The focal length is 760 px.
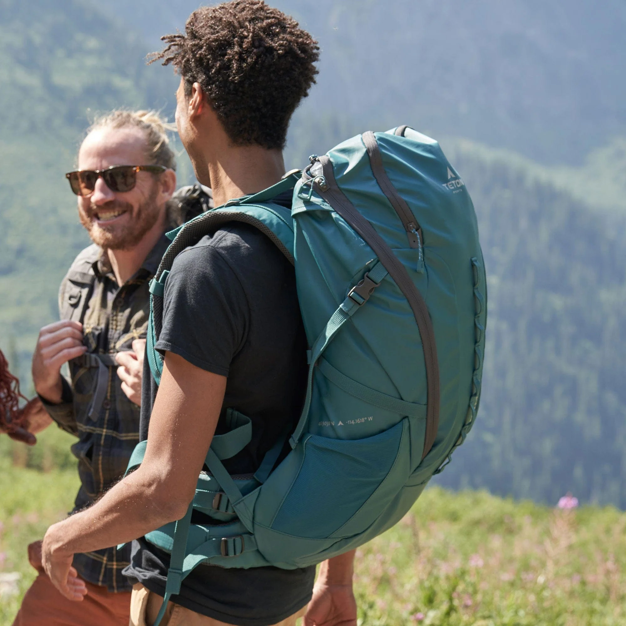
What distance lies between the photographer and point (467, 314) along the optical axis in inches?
66.7

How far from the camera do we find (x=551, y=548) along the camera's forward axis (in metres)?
4.41

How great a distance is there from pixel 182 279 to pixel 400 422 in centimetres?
55

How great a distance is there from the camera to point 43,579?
2.72 metres

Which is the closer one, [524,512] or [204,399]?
[204,399]

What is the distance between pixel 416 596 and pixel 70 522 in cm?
319

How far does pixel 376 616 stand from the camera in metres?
4.04

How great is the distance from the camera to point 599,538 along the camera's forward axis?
10.4 meters

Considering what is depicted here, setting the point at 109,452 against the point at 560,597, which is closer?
the point at 109,452

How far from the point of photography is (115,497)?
1.63 m

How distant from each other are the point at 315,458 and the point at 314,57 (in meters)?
0.98

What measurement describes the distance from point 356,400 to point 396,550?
6525mm

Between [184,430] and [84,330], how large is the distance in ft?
4.73

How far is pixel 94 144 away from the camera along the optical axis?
118 inches

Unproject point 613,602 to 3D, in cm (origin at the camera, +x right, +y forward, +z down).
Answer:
(204, 519, 197)

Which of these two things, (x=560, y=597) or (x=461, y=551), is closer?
(x=560, y=597)

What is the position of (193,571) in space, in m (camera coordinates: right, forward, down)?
(-0.28, 1.79, 0.61)

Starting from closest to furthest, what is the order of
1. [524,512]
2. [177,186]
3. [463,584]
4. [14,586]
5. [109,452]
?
[109,452], [177,186], [463,584], [14,586], [524,512]

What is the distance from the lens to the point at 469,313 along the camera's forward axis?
170 cm

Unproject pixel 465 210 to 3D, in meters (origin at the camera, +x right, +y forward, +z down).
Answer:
(0.34, 1.71, -0.23)

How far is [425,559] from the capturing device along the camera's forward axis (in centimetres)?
448

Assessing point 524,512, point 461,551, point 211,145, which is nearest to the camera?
point 211,145

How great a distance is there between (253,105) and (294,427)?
29.8 inches
